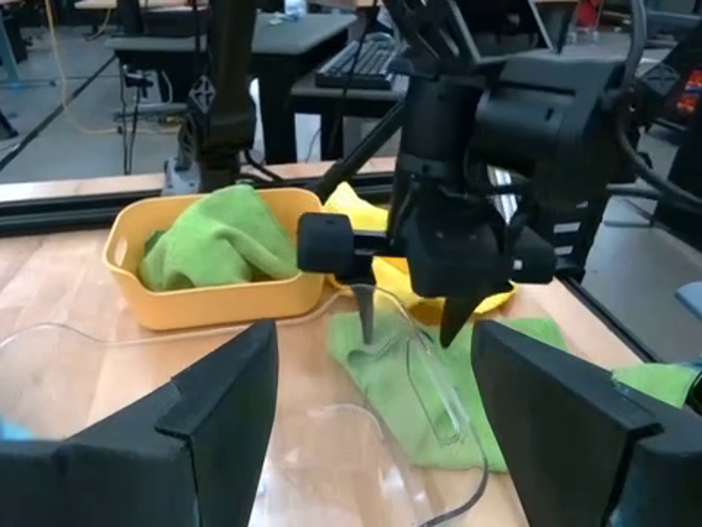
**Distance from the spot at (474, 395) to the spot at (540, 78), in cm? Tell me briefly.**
Roughly 24.1 centimetres in a straight line.

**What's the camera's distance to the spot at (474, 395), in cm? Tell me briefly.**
Somewhere near 38.2 centimetres.

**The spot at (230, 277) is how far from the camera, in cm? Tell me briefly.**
Depth: 43.6 centimetres.

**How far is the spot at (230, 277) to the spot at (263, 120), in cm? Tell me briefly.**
approx 67.3 centimetres

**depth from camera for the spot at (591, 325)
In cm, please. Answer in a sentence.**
Its depth is about 46.3 centimetres.

